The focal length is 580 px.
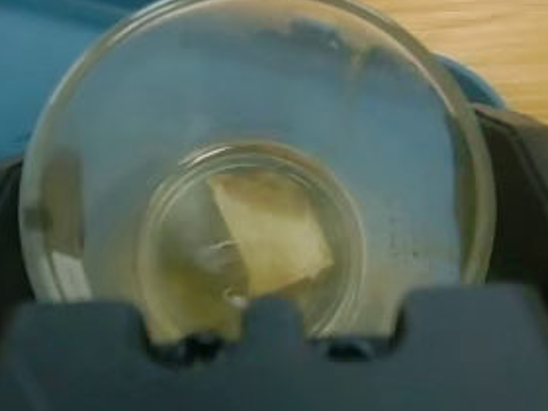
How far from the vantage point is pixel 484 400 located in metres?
0.051

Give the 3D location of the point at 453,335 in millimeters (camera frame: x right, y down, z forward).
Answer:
(17, 12, 56)

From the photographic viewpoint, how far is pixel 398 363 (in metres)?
0.053

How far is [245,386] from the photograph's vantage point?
5.2cm

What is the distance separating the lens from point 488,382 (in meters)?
0.052

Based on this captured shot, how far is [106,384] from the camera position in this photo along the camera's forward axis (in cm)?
5.3

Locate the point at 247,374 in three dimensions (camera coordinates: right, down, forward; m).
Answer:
(-0.002, 0.015, 0.053)

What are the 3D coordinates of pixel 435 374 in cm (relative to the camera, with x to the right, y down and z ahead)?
(1.4, 1.5, 5.3)

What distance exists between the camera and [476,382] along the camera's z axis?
52mm

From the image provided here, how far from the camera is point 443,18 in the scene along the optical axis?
195 mm

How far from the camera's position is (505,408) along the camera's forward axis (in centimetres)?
5.0

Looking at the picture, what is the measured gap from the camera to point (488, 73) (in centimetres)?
19.1
